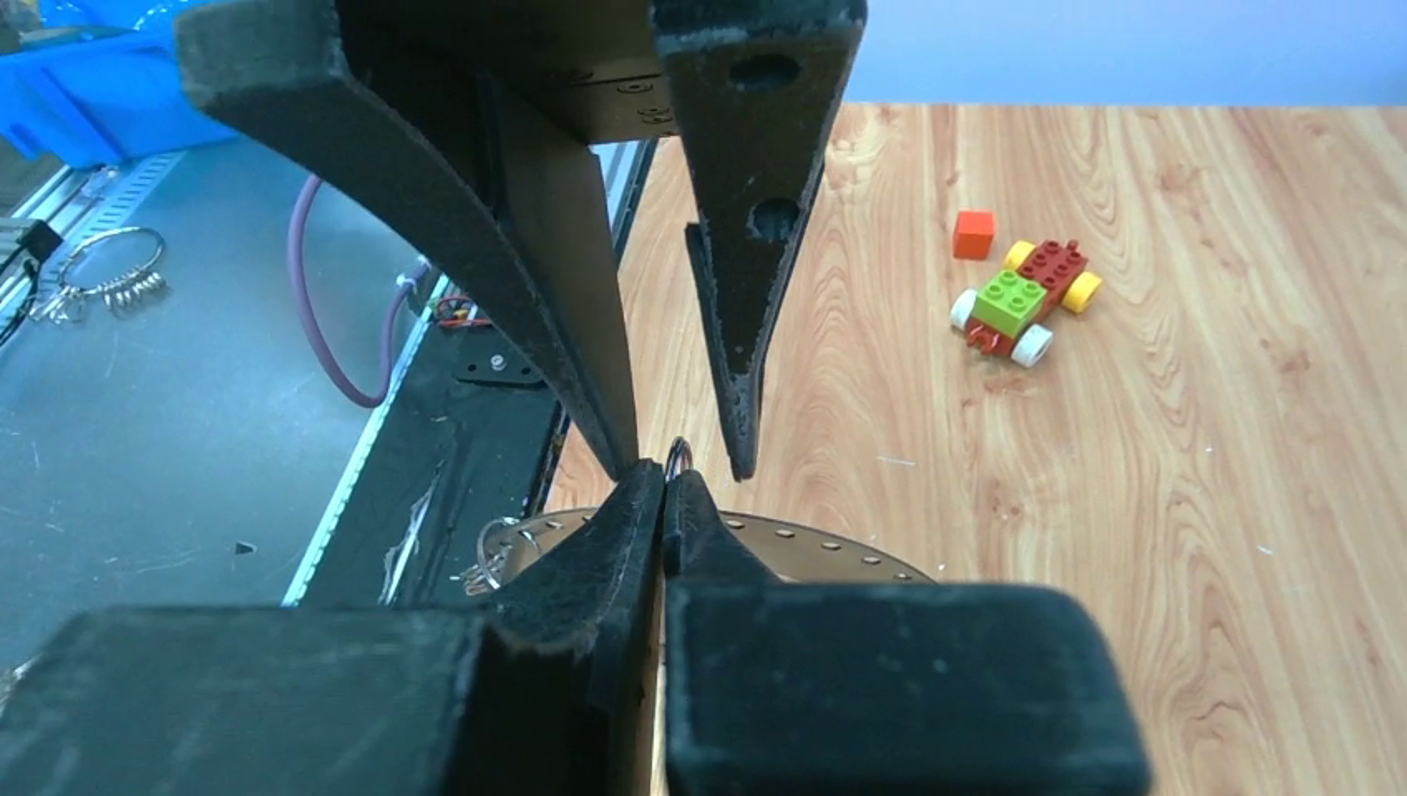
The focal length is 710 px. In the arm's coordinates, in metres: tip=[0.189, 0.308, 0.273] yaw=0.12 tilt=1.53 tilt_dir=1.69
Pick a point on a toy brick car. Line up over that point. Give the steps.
Toy brick car: pixel (1042, 277)
Where the gripper would land: (712, 744)
Error right in the image: about 0.226 m
Error up in the image: about 0.277 m
Image right, in the arm's axes = (cos(yaw), sin(yaw)) = (cos(0.12), sin(0.12)) = (0.993, 0.120)
Image up, in the arm's axes = (-sin(yaw), cos(yaw)) = (-0.120, 0.993)
Move = error right * image right + error up * image up = 0.226 * (0.993, 0.120) + 0.277 * (-0.120, 0.993) = (0.191, 0.302) m
Target = tip + move = (0.189, 0.308) + (0.191, 0.302) = (0.380, 0.610) m
Distance to move = sqrt(0.191^2 + 0.302^2) = 0.357 m
Lined up before moving (within 0.02 m)? 0.357 >= 0.02, so no
